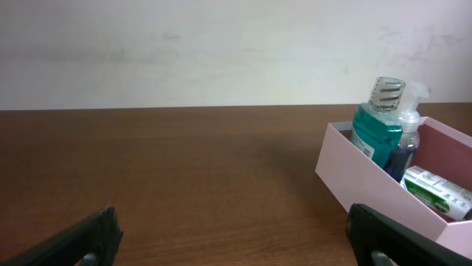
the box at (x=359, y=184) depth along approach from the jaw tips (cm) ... 17.3
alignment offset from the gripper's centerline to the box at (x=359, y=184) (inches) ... right: 6.2 and down: 4.7
